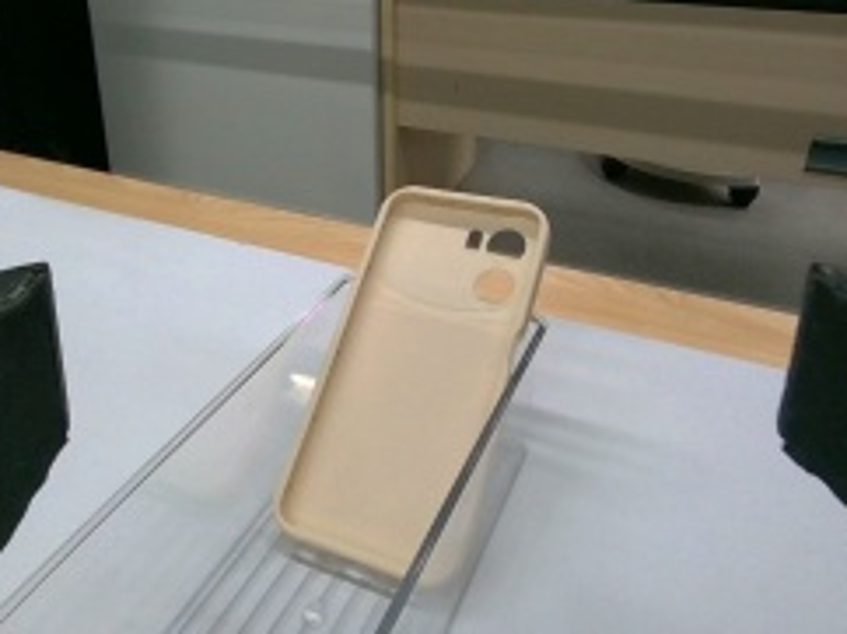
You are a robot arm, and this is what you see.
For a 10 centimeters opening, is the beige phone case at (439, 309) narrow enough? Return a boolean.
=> true
